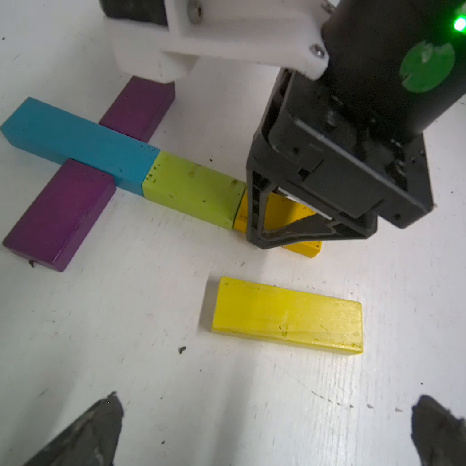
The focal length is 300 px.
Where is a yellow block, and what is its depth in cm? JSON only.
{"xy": [257, 310], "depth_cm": 17.3}
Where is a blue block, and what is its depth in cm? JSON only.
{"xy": [47, 131], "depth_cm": 18.7}
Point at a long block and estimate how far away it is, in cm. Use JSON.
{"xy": [186, 187], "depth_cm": 19.2}
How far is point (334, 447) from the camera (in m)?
0.17
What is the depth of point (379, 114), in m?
0.12
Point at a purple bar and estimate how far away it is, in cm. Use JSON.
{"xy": [47, 234], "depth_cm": 16.3}
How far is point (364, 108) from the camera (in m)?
0.12
